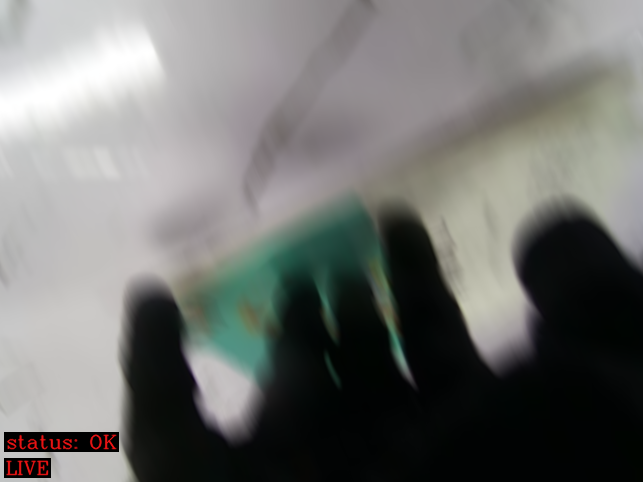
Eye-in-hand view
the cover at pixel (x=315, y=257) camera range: 16.0 cm
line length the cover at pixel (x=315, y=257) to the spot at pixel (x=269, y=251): 2.0 cm
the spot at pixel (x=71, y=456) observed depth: 20.7 cm
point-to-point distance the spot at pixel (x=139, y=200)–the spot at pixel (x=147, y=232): 1.3 cm
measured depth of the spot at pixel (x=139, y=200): 12.3 cm
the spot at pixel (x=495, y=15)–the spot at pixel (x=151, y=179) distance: 11.8 cm
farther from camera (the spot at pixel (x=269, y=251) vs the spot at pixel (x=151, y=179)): the spot at pixel (x=269, y=251)
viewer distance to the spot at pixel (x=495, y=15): 11.7 cm
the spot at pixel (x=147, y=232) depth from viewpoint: 13.1 cm
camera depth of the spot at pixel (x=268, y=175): 13.0 cm
